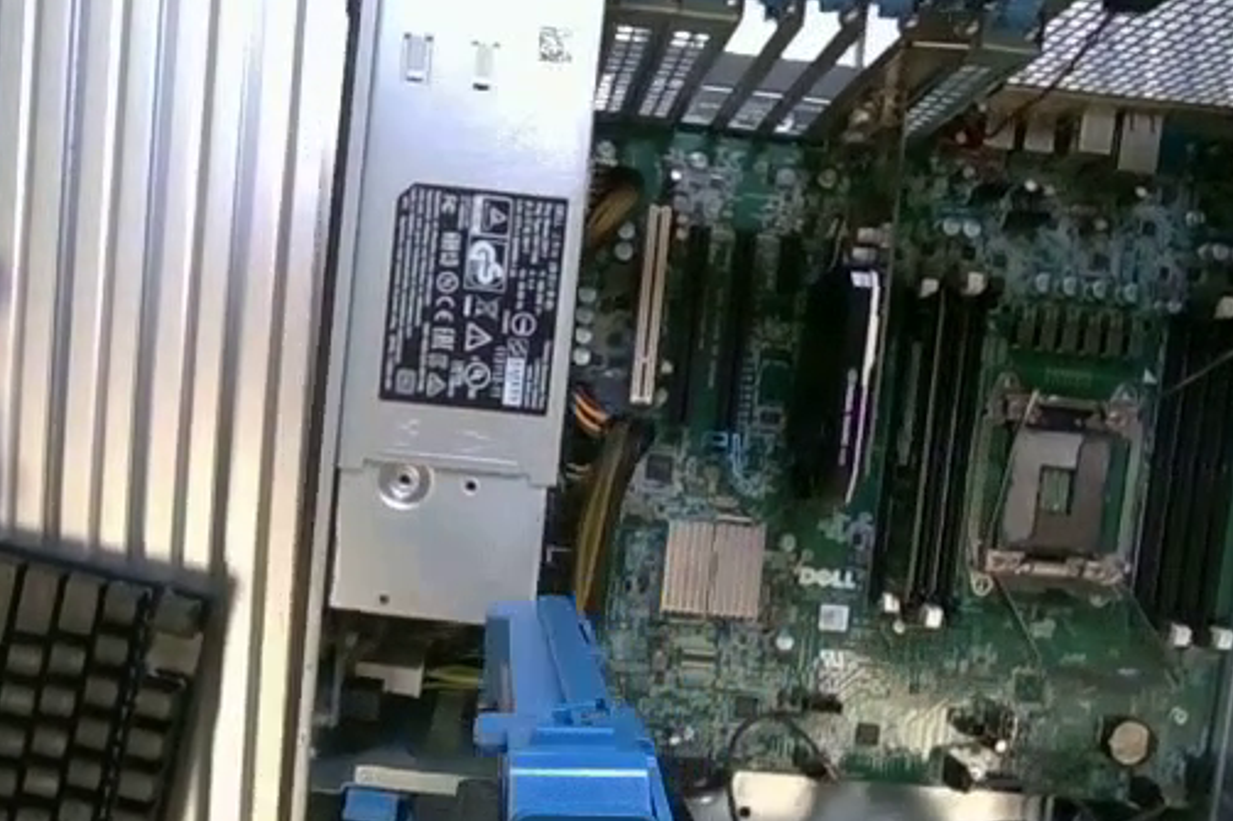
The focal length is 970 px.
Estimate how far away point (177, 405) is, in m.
0.460
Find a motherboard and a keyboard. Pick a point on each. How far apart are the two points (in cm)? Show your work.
Motherboard: at (930, 385), depth ≈ 42.0 cm
Keyboard: at (60, 667), depth ≈ 42.9 cm
Offset in the image plane ≈ 40.5 cm
Depth offset = 42.9 − 42.0 = 0.9 cm
Straight-line distance = √(offset in the image plane² + depth offset²) = √(40.5² + 0.9²) = 40.5 cm
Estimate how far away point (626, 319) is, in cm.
43.5
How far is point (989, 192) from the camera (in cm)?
43.2
